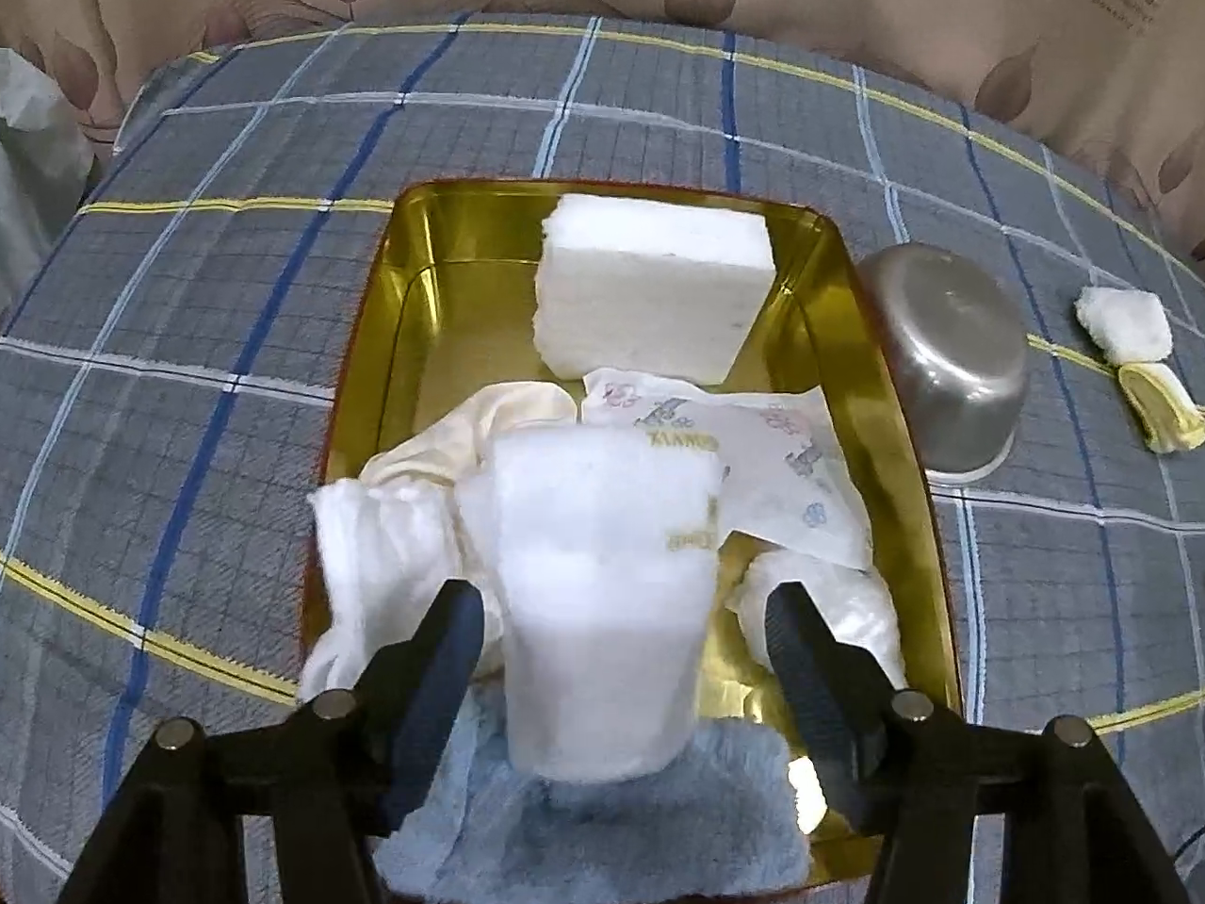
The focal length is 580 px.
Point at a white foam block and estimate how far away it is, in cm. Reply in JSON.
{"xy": [652, 293], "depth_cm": 18.1}
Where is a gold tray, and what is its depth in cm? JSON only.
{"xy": [852, 315], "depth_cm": 20.3}
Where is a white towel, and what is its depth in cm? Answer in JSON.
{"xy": [360, 567], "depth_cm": 11.4}
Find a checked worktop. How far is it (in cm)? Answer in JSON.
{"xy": [162, 369], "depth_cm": 19.7}
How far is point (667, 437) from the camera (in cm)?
13.2
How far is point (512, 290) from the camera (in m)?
0.233
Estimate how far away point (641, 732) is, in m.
0.122
